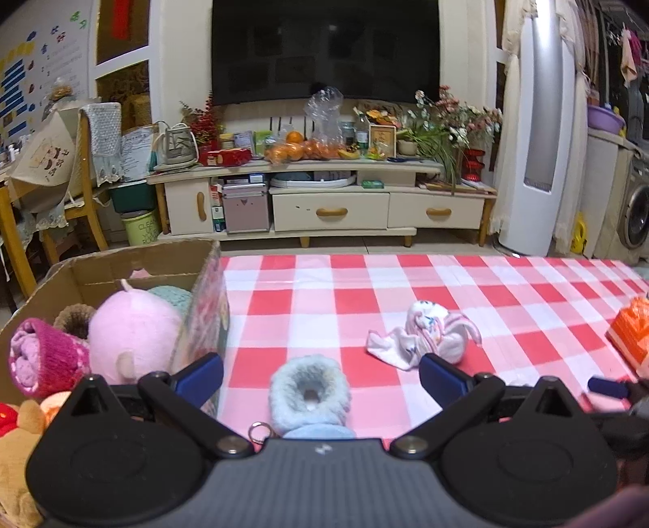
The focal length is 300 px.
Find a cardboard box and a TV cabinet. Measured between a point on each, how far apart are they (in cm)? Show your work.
Cardboard box: pixel (162, 260), depth ≈ 26.6 cm
TV cabinet: pixel (325, 203), depth ≈ 118.4 cm
Offset across the image ≈ 34.2 cm
Depth offset = 118.4 - 26.6 = 91.8 cm
Straight-line distance = √(offset across the image² + depth offset²) = √(34.2² + 91.8²) = 98.0 cm
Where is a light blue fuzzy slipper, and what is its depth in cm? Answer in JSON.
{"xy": [310, 396], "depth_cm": 21.1}
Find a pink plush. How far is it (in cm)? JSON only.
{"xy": [132, 337], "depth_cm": 13.8}
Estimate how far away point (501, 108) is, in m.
1.14
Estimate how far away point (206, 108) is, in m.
1.17
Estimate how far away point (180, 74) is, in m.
1.07
